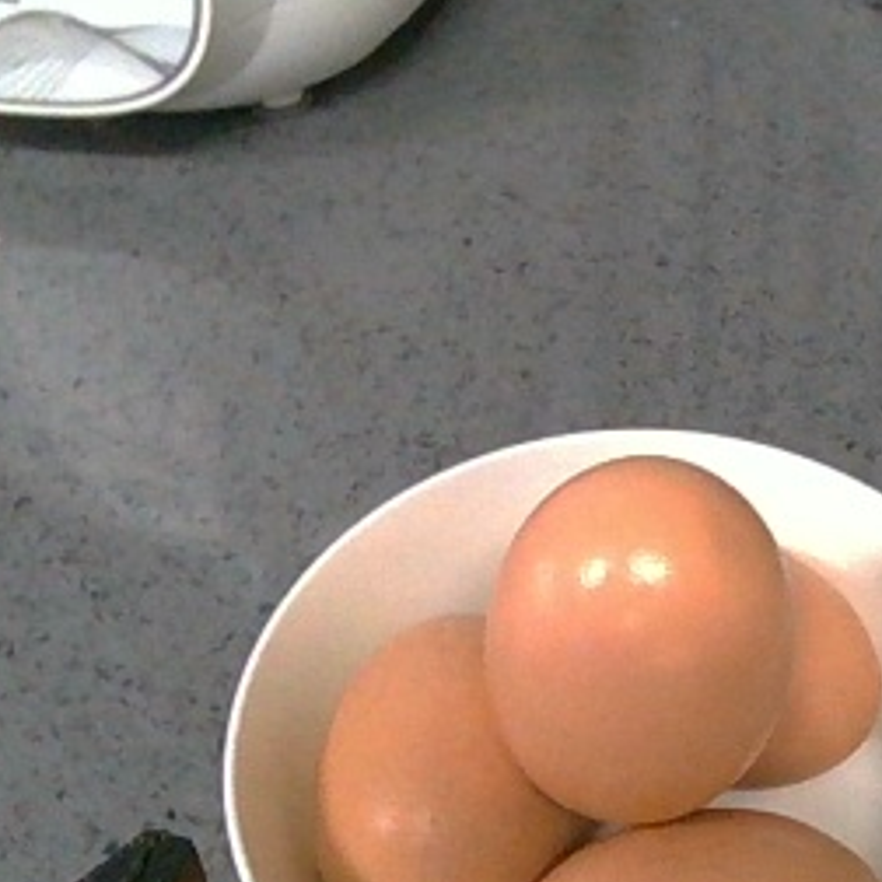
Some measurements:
Before I do anything, I need to know how wide the top egg is. (Unit: millimeters) A rough figure will do. Leave out the unit. 39
